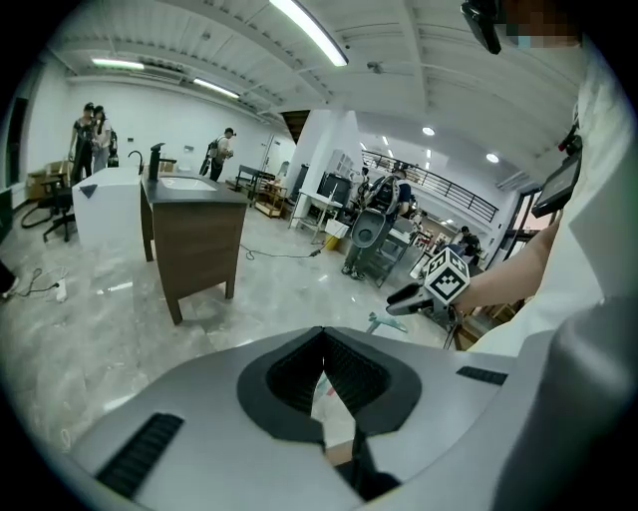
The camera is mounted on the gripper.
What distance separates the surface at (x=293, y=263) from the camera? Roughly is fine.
183 centimetres

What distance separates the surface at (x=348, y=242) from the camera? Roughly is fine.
274 centimetres

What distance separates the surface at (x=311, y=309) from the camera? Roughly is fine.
127 centimetres

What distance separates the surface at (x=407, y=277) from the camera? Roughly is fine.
243 centimetres

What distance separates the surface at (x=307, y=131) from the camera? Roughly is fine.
296 centimetres

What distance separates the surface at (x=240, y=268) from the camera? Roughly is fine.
137 centimetres

